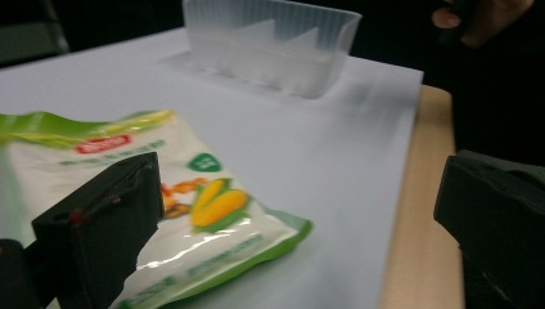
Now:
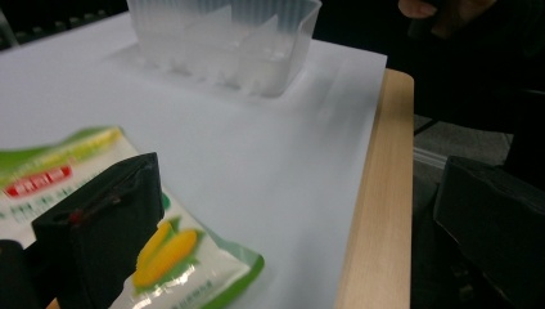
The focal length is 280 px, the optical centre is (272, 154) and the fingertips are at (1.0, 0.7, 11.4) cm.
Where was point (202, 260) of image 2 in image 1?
[252, 217]
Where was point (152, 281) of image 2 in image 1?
[209, 223]
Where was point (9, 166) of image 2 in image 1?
[77, 132]
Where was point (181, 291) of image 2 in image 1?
[235, 238]
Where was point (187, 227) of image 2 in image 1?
[237, 187]
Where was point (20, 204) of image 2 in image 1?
[87, 158]
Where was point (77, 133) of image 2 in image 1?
[135, 113]
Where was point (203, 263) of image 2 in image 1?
[253, 220]
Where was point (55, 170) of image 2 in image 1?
[117, 137]
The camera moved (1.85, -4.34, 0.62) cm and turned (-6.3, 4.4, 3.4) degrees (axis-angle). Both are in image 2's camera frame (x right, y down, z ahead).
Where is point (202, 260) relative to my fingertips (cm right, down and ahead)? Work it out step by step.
In image 1: (252, 217)
Lens distortion: small
Without the rotation = (252, 217) rotated by (6.3, -4.4, -3.4) degrees = (234, 187)
Shift in y = 187 - 260 = -73 px
Pixels from centre = 187 - 154 = 33 px
Depth = (focal length * move down - pixels from centre * move ahead) / shift = (280 * (-4.34) - 33 * 0.62) / (-73) = (-1215.2 - 20.46) / (-73) = -1235.66 / (-73) = 16.9 cm
Right of the camera = (x - centre x) * depth / focal length = (202 - 272) * 16.9 / 280 = -4.2 cm
Down from the camera = (y - centre y) * depth / focal length = (260 - 154) * 16.9 / 280 = 6.4 cm
From the fingertips = (right, down, depth) - fingertips = (-4.2, 6.4, 16.9) - (1.0, 0.7, 11.4) = (-5.2, 5.7, 5.5) cm
If I closed now, would that point be between the fingertips? no
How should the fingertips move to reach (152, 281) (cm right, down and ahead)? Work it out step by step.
In image 1: (209, 223)
Lens distortion: small
Without the rotation = (209, 223) rotated by (6.3, -4.4, -3.4) degrees = (191, 196)
Shift in y = 196 - 281 = -85 px
Pixels from centre = 196 - 154 = 42 px
Depth = (focal length * move down - pixels from centre * move ahead) / shift = (280 * (-4.34) - 42 * 0.62) / (-85) = (-1215.2 - 26.04) / (-85) = -1241.24 / (-85) = 14.6 cm
Right of the camera = (x - centre x) * depth / focal length = (152 - 272) * 14.6 / 280 = -6.3 cm
Down from the camera = (y - centre y) * depth / focal length = (281 - 154) * 14.6 / 280 = 6.6 cm
From the fingertips = (right, down, depth) - fingertips = (-6.3, 6.6, 14.6) - (1.0, 0.7, 11.4) = (-7.3, 5.9, 3.2) cm
If I closed now, would that point be between the fingertips? no
